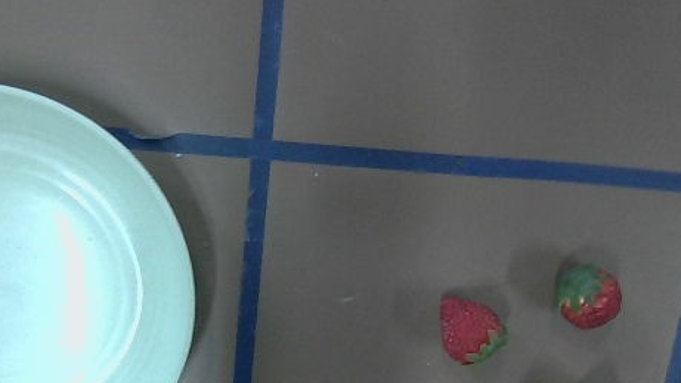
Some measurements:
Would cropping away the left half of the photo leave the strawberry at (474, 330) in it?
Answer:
yes
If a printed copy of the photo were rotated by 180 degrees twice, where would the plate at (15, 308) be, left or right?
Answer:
left
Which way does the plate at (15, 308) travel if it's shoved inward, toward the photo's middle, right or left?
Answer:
right
